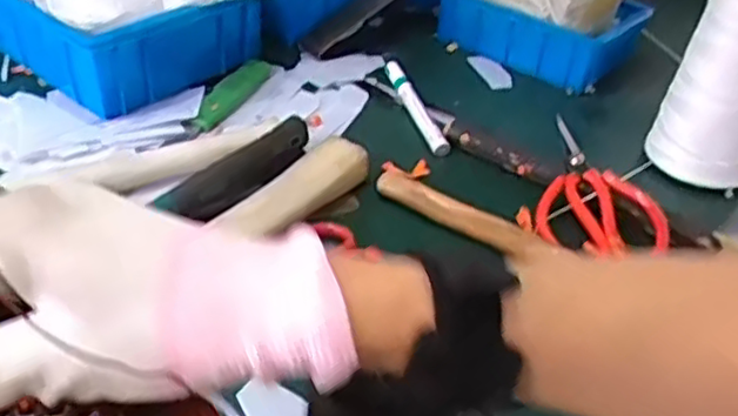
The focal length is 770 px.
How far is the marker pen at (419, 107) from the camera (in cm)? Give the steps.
Edges: (384, 58), (445, 155)
Actual size across the line of sight ≈ 10.6 cm
Size in pixels = √((445 - 384)² + (155 - 58)²) = 115 px
Depth = focal length × actual size / size in pixels = 770 × 10.6 / 115 = 71.0 cm
